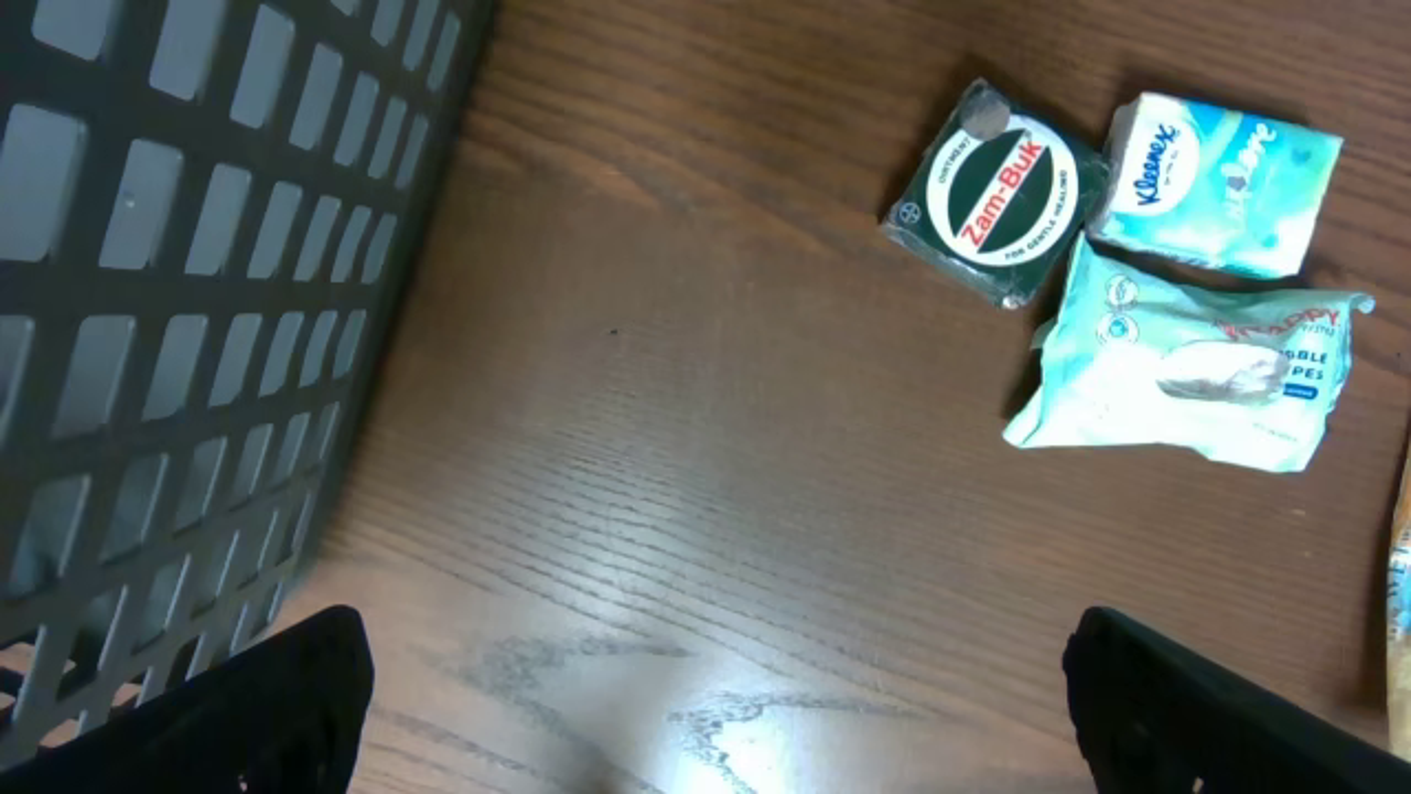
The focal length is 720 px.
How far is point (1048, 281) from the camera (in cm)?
29.0
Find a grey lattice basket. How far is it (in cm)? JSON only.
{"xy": [228, 124], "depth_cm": 15.4}
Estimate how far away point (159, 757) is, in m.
0.06
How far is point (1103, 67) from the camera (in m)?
0.28
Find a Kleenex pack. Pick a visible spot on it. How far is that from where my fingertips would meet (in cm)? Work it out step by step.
Where the fingertips would meet: at (704, 652), depth: about 9.5 cm
Kleenex pack: at (1222, 173), depth: about 25.7 cm
Forward = object depth - fingertip depth = 25.7 - 9.5 = 16.2 cm
Right of the fingertips: about 18.6 cm
Down from the fingertips: about -11.6 cm
Distance = sqrt(forward^2 + right^2 + down^2) = sqrt(16.2^2 + 18.6^2 + (-11.6)^2) = 27.3 cm
